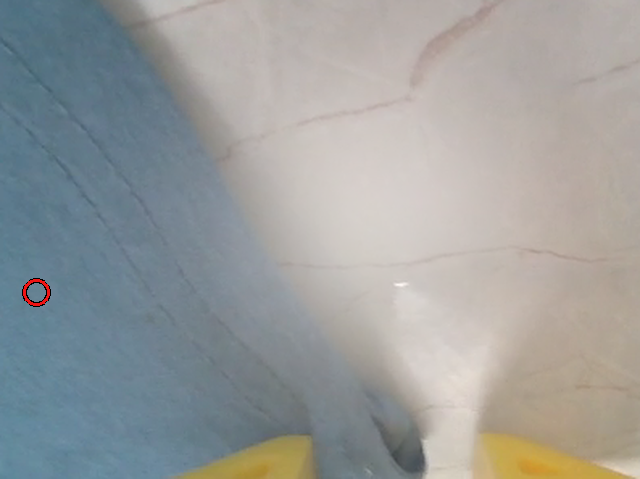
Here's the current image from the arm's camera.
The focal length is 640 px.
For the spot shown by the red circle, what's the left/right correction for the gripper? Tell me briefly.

Best guess: 4.6 cm left.

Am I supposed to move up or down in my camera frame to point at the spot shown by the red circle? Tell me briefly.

Move the hand up.

